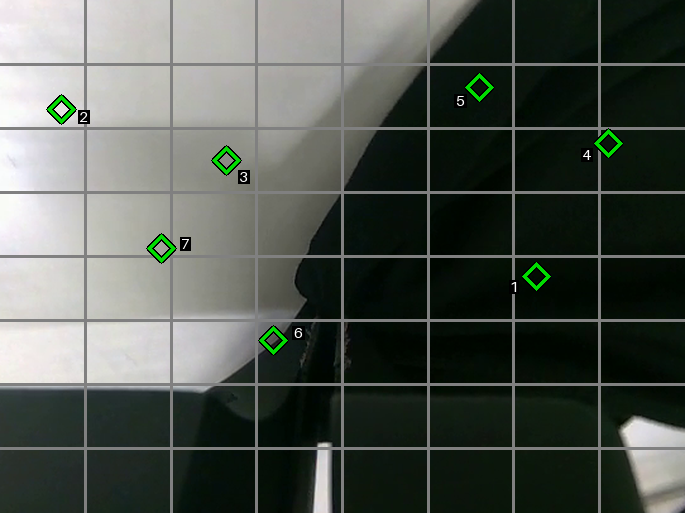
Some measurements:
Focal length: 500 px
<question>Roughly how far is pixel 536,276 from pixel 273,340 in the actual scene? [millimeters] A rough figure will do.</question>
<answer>88 millimetres</answer>
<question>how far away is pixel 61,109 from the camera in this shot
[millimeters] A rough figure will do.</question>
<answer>98 millimetres</answer>
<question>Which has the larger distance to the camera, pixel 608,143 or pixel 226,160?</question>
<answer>pixel 608,143</answer>
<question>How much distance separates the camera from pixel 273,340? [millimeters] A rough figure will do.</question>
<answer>154 millimetres</answer>
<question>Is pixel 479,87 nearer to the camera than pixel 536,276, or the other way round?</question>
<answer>pixel 479,87</answer>
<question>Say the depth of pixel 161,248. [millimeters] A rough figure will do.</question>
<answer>123 millimetres</answer>
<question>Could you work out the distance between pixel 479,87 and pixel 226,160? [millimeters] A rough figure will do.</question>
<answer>63 millimetres</answer>
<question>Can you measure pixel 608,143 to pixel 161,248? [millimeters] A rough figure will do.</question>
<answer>127 millimetres</answer>
